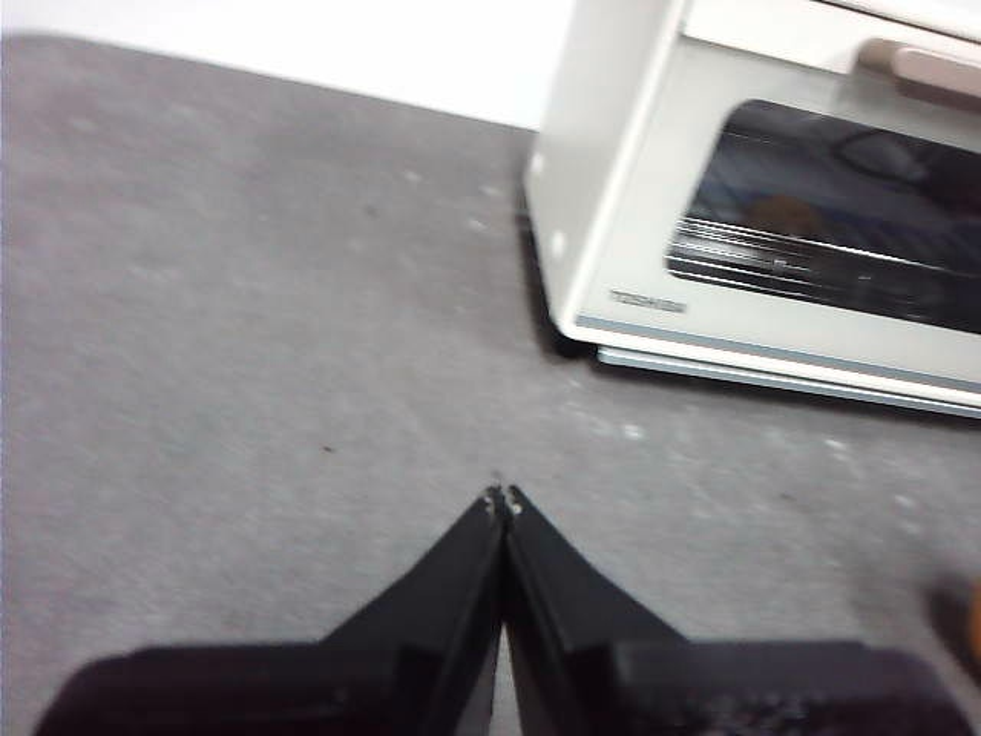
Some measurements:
Operator: From the wrist camera view, how far is the beige bar handle from the fingertips?
A: 13.0 cm
B: 25.4 cm
Robot: B
